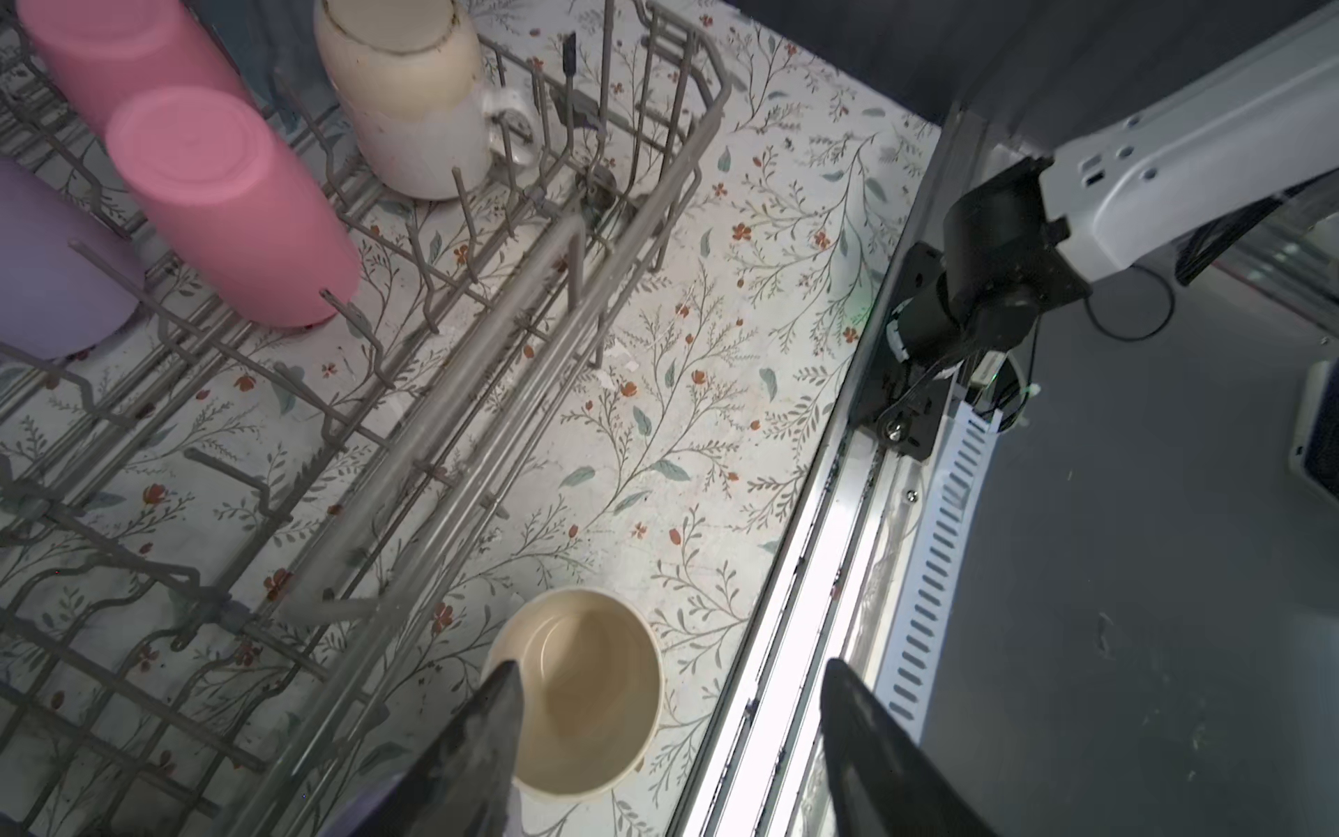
Figure out whether the pink cup @ 230,196 or the beige cup @ 579,640 is nearer the camera.
pink cup
How much jaw opening does the pink cup @ 230,196 require? Answer in m. Just the number.
0.071
Please determine how far apart the beige cup @ 579,640 and the pink cup @ 230,196 are. Answer in m. Just the number.
0.278
